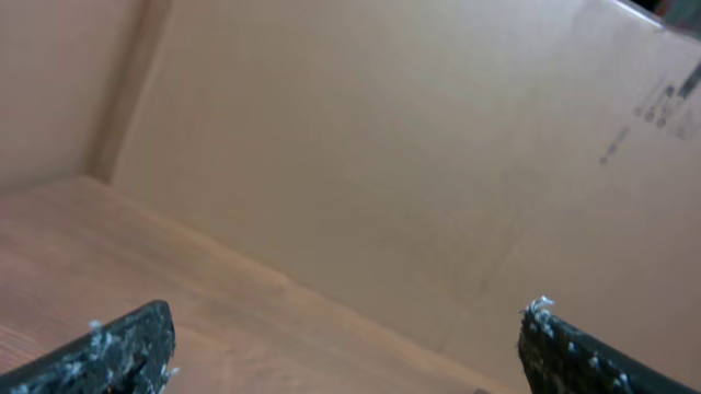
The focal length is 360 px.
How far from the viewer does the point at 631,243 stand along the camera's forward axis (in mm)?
701

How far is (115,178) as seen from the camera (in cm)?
76.7

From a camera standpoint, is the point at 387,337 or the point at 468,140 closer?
the point at 468,140

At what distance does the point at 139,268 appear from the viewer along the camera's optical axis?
587mm

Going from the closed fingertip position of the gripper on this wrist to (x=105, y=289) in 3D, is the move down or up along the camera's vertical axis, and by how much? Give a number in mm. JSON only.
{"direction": "down", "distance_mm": 102}

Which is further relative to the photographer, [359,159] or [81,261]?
[359,159]

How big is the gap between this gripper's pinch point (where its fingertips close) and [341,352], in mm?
587

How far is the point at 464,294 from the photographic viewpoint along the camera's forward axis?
759mm

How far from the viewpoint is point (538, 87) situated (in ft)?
2.13

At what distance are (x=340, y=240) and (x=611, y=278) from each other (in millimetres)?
563

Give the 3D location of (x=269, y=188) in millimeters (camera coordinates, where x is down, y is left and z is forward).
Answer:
(-18, 170, 740)

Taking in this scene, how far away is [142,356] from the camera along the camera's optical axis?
82 millimetres

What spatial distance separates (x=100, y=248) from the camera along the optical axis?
23.09 inches

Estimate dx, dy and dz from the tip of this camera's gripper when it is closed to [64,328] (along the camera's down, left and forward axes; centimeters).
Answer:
(13.0, 35.8, 34.4)

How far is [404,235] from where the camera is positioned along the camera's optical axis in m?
0.74

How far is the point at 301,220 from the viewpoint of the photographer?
75.0 cm

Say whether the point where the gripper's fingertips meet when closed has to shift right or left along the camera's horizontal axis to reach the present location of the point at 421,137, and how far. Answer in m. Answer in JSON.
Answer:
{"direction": "right", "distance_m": 0.134}

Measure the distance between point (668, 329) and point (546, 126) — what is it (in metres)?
0.51

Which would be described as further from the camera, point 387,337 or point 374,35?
point 387,337

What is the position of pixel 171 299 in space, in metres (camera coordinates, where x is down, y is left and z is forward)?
(0.161, 0.286, 0.561)

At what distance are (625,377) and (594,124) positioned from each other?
73.7 cm

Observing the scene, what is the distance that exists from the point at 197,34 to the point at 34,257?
46.6 centimetres

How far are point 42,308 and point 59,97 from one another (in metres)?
0.39

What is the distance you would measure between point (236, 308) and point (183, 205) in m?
0.29

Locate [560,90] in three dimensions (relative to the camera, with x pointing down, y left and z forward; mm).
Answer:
(-196, -381, 646)
